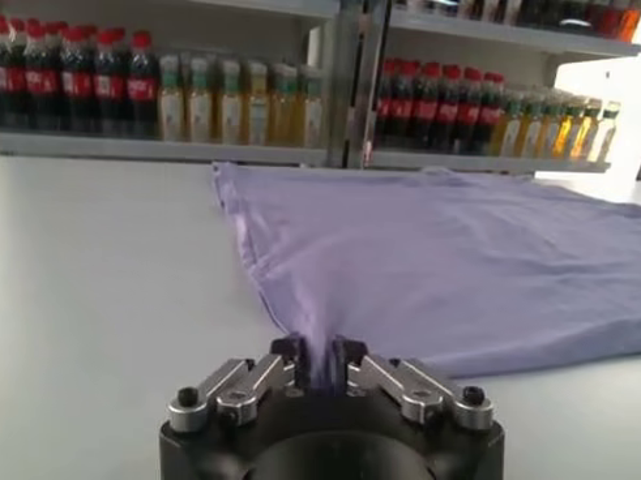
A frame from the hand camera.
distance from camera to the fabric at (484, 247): 16.4 inches
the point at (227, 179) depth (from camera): 20.3 inches
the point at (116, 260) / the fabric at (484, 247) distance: 12.8 inches
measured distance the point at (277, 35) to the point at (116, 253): 47.7 inches
